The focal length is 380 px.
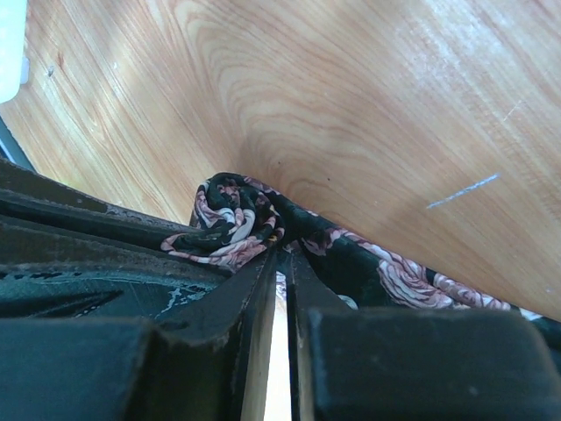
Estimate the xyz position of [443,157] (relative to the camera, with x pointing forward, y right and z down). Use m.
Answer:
(0.113, 0.050, -0.016)

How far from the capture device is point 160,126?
0.177 metres

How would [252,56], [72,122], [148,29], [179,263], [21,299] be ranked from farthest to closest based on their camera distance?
[72,122], [148,29], [252,56], [179,263], [21,299]

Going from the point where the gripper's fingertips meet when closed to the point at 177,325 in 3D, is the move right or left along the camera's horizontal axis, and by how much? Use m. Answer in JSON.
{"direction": "left", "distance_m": 0.020}

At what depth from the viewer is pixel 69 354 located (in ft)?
0.106

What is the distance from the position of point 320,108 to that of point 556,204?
3.03 inches

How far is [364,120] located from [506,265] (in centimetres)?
6.3

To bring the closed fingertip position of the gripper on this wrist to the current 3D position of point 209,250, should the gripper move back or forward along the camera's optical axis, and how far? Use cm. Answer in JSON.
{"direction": "back", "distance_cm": 3.3}

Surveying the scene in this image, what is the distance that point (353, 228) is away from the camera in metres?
0.137

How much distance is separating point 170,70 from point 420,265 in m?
0.129

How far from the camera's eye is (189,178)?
0.177m

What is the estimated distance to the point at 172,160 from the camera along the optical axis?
0.589ft

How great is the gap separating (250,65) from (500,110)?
0.086 m

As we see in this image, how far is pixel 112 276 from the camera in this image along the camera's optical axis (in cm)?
8.9

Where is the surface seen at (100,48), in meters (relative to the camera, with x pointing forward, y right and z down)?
(0.184, -0.087, -0.078)

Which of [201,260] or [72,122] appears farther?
[72,122]

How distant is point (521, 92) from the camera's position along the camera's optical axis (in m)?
0.097

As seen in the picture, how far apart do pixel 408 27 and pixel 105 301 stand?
112 millimetres

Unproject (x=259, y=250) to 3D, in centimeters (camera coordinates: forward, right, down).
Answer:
(12.5, -0.7, 1.3)

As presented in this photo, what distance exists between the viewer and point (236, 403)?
7.1 centimetres

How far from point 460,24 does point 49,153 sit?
9.48 inches

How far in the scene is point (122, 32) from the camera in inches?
6.78

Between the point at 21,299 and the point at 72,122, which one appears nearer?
the point at 21,299

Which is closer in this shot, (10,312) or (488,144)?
(10,312)

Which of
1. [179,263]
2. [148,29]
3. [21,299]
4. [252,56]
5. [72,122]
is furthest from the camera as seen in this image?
[72,122]

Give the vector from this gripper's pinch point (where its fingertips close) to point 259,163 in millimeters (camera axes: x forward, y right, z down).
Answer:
(2, -8, -36)

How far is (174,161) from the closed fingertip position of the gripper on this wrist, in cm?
7.0
